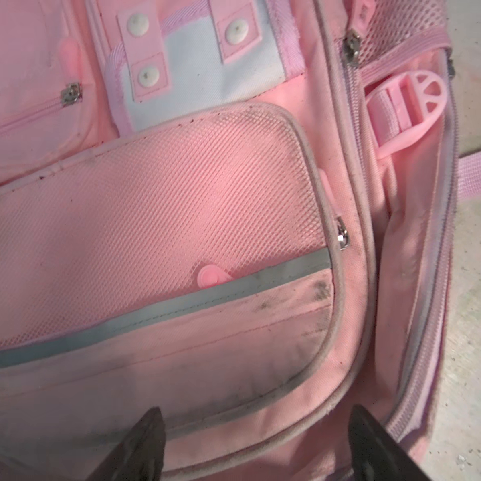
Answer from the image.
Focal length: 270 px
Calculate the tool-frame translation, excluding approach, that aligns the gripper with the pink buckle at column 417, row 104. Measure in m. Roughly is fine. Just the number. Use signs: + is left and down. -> [-0.08, -0.09]
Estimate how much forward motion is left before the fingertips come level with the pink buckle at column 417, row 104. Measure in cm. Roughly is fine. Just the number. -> 8
